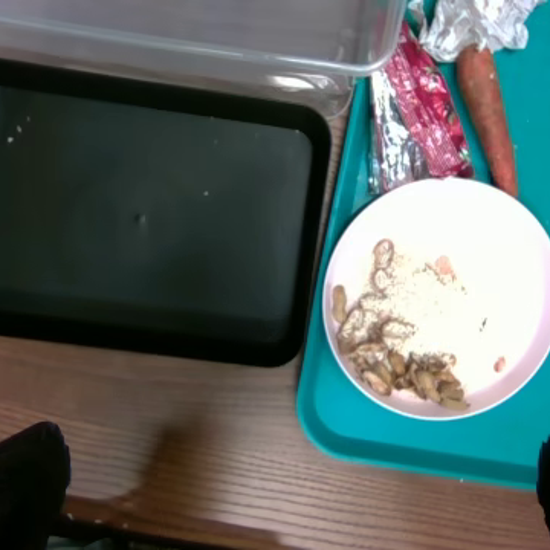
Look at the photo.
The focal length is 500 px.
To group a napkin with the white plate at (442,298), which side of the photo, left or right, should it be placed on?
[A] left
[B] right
B
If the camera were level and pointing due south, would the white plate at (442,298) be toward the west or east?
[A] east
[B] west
B
